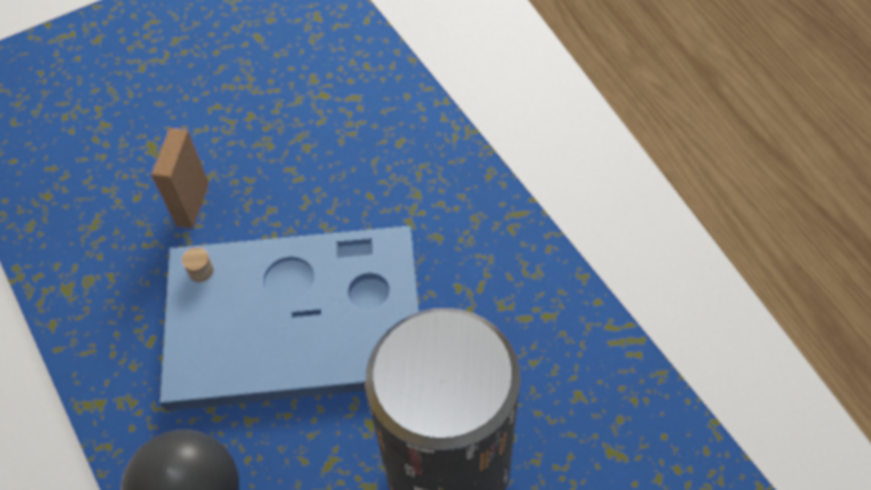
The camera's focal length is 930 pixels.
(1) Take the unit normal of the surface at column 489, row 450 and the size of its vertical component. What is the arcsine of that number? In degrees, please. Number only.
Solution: 0
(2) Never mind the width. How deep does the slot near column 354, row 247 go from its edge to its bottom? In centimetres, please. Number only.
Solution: 0.6
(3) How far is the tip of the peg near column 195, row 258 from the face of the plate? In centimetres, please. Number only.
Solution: 1.4
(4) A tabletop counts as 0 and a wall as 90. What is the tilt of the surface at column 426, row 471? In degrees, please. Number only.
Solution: 90
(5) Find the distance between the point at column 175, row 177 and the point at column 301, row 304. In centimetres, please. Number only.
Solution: 10.4
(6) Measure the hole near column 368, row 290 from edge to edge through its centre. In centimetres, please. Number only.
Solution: 2.4
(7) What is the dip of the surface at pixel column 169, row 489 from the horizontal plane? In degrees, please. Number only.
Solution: 21
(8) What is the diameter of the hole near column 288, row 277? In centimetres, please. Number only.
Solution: 3.0
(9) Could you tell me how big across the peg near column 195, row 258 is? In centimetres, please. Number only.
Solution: 1.5
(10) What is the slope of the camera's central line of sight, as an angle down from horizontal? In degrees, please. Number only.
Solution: 57
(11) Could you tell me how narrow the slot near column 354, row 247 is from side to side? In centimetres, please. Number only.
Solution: 1.2
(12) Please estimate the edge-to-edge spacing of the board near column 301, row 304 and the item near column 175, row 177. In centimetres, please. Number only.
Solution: 2.0
